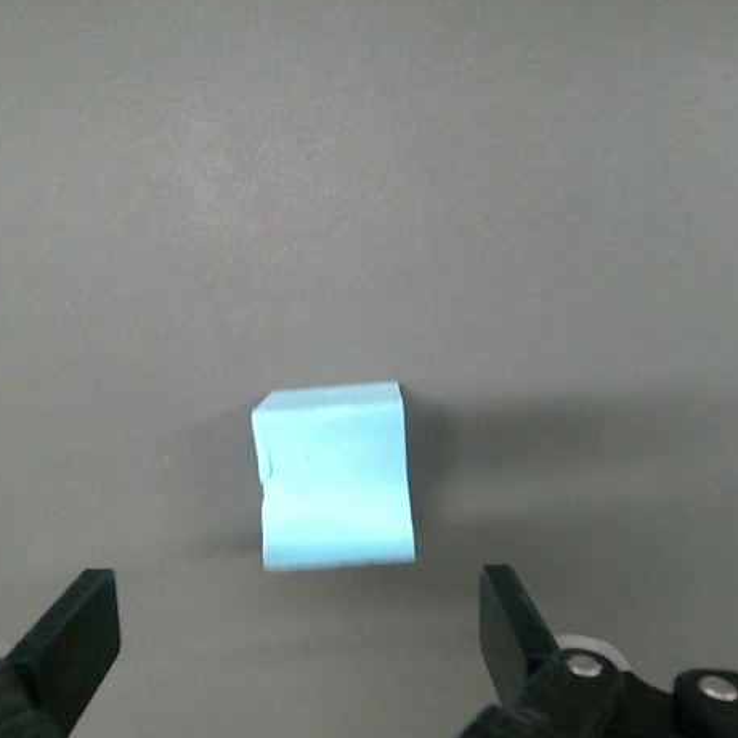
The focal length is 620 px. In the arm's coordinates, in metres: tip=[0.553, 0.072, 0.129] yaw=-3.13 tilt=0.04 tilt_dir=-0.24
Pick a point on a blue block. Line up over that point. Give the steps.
Blue block: pixel (332, 496)
Spot straight below the gripper: (319, 531)
Offset right in the picture ~ 0.005 m
Offset up in the picture ~ 0.012 m
Picture right, in the arm's axes = (cos(yaw), sin(yaw)) = (cos(-3.13), sin(-3.13)) = (-1.000, -0.012)
Picture up, in the arm's axes = (-sin(yaw), cos(yaw)) = (0.012, -1.000)
Move = offset right * picture right + offset up * picture up = 0.005 * (-1.000, -0.012) + 0.012 * (0.012, -1.000) = (-0.005, -0.012) m
Goal = tip + move = (0.553, 0.072) + (-0.005, -0.012) = (0.548, 0.060) m
Length of the move = sqrt((-0.005)**2 + (-0.012)**2) = 0.013 m
Lined up to begin with (within 0.02 m)? 0.013 < 0.02, so yes
